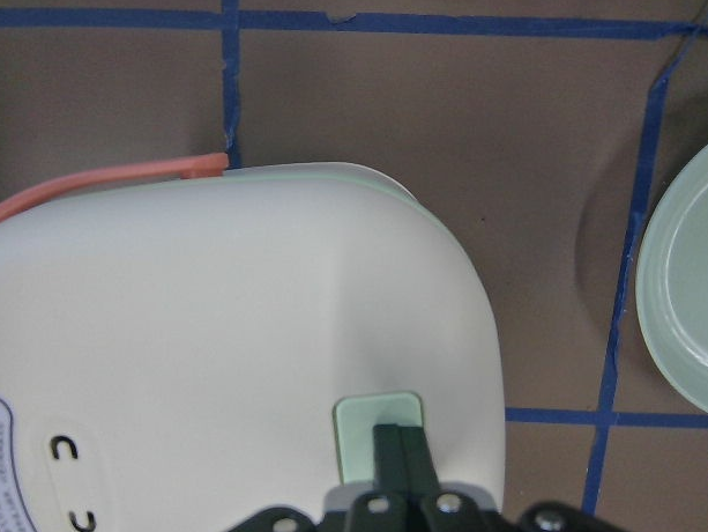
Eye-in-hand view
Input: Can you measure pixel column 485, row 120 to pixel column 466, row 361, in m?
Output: I'd say 0.196m.
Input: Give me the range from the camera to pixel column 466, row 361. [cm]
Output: Approximately 15.9cm.
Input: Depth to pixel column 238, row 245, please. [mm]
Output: I'd say 152mm.
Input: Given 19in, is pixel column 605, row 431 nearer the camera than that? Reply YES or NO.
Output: YES
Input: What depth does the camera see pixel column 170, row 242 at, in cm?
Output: 15.3cm or so.
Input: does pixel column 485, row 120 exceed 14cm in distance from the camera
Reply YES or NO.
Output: YES
